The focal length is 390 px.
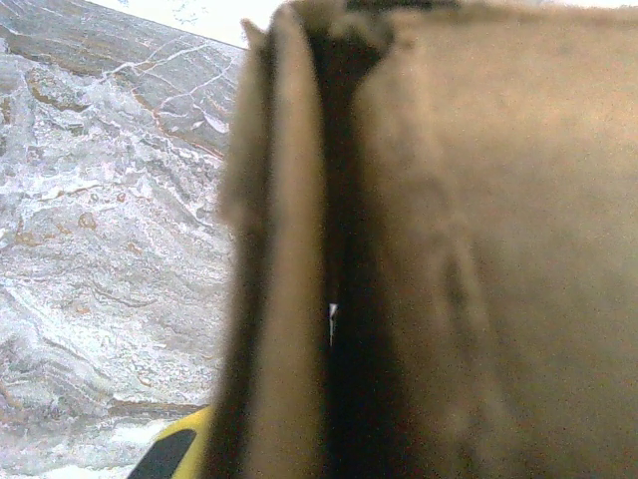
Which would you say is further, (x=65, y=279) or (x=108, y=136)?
(x=108, y=136)

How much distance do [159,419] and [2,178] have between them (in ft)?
0.77

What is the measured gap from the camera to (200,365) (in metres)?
0.34

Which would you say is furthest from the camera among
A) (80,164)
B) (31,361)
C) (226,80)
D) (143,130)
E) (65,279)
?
(226,80)

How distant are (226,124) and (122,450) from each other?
0.31 m

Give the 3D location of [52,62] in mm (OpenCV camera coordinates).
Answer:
(-247, -161, 351)

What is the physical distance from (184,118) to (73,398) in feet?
0.87

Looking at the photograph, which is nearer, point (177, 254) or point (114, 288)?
point (114, 288)

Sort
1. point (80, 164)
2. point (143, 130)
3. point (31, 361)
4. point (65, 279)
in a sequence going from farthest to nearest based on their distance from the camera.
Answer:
point (143, 130), point (80, 164), point (65, 279), point (31, 361)

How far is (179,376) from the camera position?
0.33 meters

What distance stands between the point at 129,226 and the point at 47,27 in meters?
0.20

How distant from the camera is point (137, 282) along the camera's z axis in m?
0.34

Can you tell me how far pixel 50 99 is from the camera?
0.34 m

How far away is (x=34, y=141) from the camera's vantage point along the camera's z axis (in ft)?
1.08

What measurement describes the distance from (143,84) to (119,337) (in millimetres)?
241

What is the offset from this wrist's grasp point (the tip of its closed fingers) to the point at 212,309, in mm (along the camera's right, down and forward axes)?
(-102, 28, 262)

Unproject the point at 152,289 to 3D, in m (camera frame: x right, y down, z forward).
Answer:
(-0.149, 0.043, 0.338)

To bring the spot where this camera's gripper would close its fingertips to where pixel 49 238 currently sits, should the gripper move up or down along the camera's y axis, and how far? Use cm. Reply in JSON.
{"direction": "up", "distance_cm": 3.7}

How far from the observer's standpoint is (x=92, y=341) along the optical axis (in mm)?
310

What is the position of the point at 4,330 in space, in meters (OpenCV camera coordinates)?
(-0.239, 0.068, 0.290)

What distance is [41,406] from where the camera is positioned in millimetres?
287

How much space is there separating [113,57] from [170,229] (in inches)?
7.08

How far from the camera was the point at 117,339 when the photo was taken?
318 mm

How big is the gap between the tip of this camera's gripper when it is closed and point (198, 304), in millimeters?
283

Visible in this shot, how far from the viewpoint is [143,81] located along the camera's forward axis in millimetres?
382

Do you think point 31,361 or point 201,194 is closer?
point 31,361
